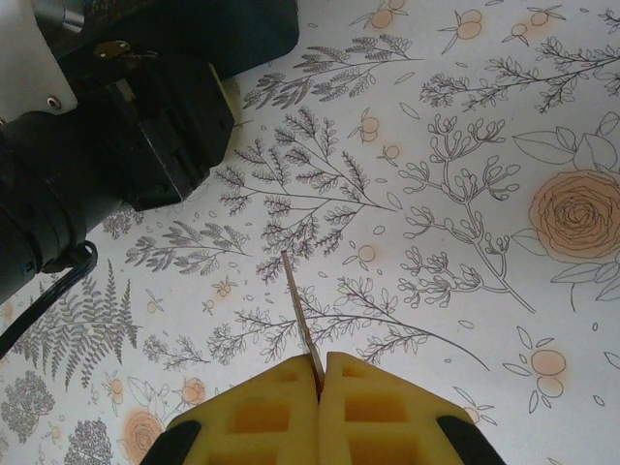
Check: pixel (247,37) nearer than 18 inches to camera? Write 1 for yes and 0 for no.

1

Need to know if pixel (241,211) is further from the camera than pixel (170,179). Write 1 for yes and 0 for no.

1

Is the camera closer to pixel (500,290) than to pixel (272,133)? Write 1 for yes and 0 for no.

1

